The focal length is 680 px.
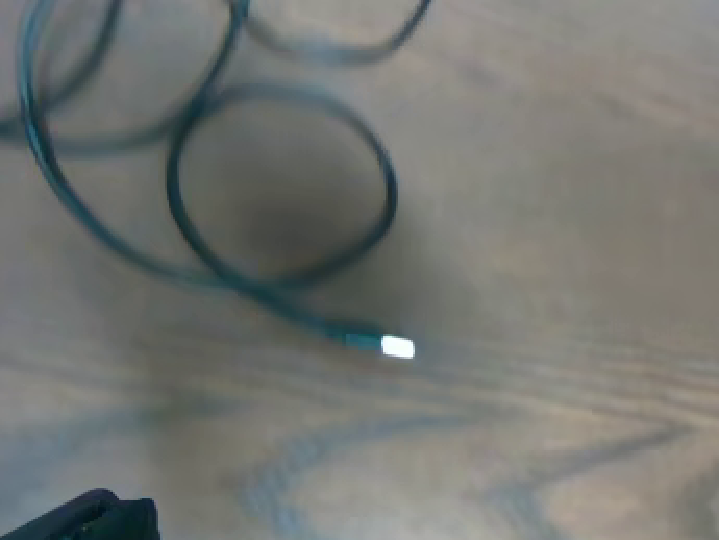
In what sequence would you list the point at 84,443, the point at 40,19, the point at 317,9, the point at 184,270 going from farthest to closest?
the point at 317,9
the point at 40,19
the point at 184,270
the point at 84,443

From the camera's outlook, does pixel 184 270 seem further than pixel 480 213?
No

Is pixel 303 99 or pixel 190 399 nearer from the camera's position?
pixel 190 399

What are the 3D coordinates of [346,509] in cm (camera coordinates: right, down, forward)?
(-0.4, 9.8, 27.7)

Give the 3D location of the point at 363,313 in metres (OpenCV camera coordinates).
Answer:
(0.003, 0.020, 0.308)

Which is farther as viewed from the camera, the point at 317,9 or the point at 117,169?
the point at 317,9

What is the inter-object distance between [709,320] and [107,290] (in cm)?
29.6

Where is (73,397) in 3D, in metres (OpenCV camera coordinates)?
(-0.107, 0.049, 0.275)

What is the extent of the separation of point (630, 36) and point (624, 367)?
21.5 centimetres

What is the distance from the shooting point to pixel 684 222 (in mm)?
364

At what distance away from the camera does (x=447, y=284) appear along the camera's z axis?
0.321 meters

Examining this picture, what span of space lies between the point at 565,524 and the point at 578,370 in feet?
0.239

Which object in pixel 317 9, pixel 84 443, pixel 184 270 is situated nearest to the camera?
pixel 84 443

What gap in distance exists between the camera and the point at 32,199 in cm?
29.9

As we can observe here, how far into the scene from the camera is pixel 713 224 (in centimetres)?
36.8

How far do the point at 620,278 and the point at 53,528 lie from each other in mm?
311

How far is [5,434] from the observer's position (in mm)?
266

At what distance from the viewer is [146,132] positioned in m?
0.318

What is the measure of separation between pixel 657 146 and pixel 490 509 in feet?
0.761

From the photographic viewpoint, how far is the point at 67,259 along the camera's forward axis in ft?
0.960

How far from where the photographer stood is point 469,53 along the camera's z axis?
1.224ft

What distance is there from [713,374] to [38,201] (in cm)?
32.8

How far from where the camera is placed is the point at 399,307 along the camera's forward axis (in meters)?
0.312
